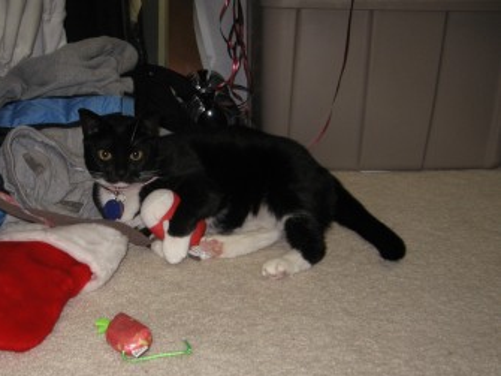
**Question:** In terms of distance to the camera, which is greater: the black and white cat or the red christmas stocking?
**Answer:** black and white cat

**Question:** What's the depth of the blue fabric @ [51, 111] in this frame, in feet?
**Answer:** 4.1

**Question:** What is the depth value of the green string on toy, in feet?
**Answer:** 3.0

**Question:** Distance, the green string on toy @ [160, 355] to the blue fabric @ [51, 111], in feet?
**Answer:** 1.8

**Question:** Tell me the distance from the camera to the surface at [468, 328]. Report lengths in feet.
**Answer:** 3.2

**Question:** the depth at the surface at [483, 26], in feet?
**Answer:** 4.3

**Question:** What is the distance between the camera and the surface at [495, 39], in feet?
**Answer:** 4.4

**Question:** Tell me the distance from the viewpoint to the surface at [370, 141]. Report lengths in feet.
**Answer:** 4.7

